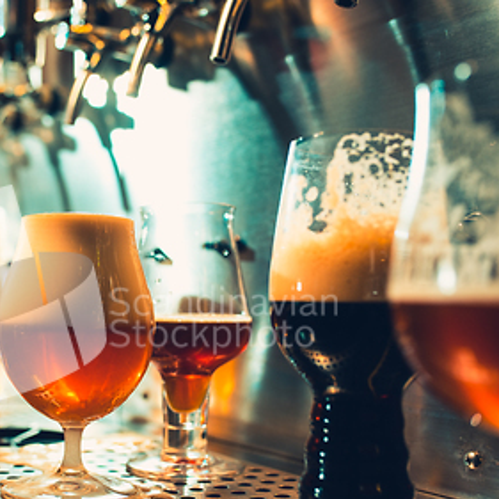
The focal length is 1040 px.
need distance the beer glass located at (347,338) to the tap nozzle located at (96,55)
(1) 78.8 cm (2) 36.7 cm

2

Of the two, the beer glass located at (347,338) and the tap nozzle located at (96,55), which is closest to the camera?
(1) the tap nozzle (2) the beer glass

2

